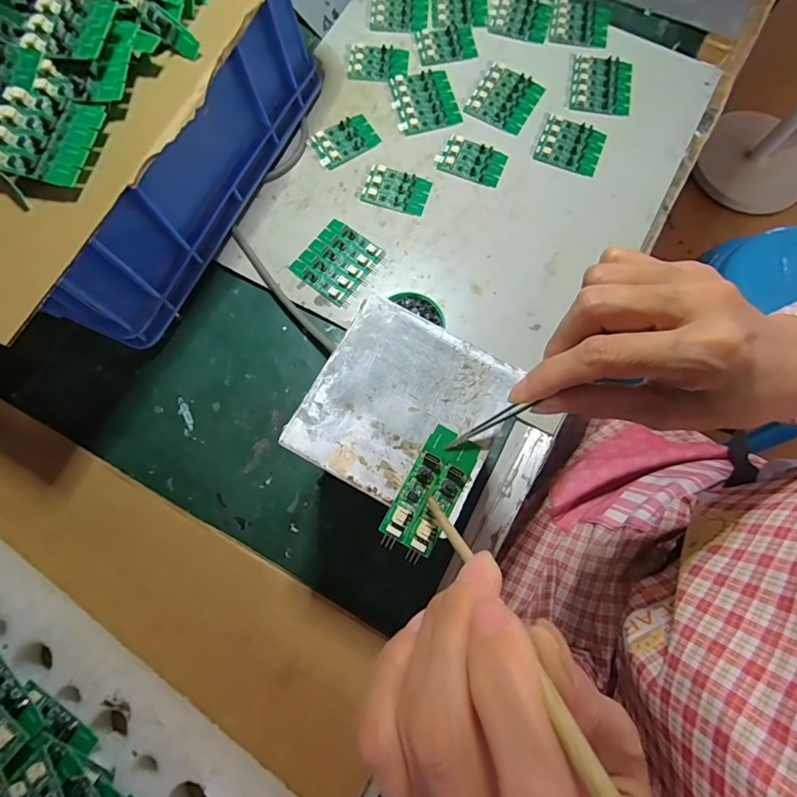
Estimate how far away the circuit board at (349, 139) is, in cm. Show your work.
Edge pixels: (316, 155), (372, 125)
Actual span ≈ 6.4 cm
Span in pixels = √((372 − 316)² + (155 − 125)²) = 64 px
Focal length ≈ 450 px
Distance = focal length × actual span ÷ span in pixels = 450 × 6.4 ÷ 64 = 45.0 cm
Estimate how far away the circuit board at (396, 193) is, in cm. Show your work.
Edge pixels: (365, 181), (427, 199)
Actual span ≈ 6.4 cm
Span in pixels = √((427 − 365)² + (199 − 181)²) = 65 px
Distance = focal length × actual span ÷ span in pixels = 450 × 6.4 ÷ 65 = 44.3 cm
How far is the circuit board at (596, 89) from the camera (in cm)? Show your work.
Edge pixels: (569, 85), (631, 85)
Actual span ≈ 6.5 cm
Span in pixels = 631 − 569 = 62 px
Distance = focal length × actual span ÷ span in pixels = 450 × 6.5 ÷ 62 = 47.2 cm
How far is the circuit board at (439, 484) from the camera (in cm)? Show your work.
Edge pixels: (452, 430), (388, 546)
Actual span ≈ 6.7 cm
Span in pixels = √((452 − 388)² + (546 − 430)²) = 132 px
Distance = focal length × actual span ÷ span in pixels = 450 × 6.7 ÷ 132 = 22.8 cm
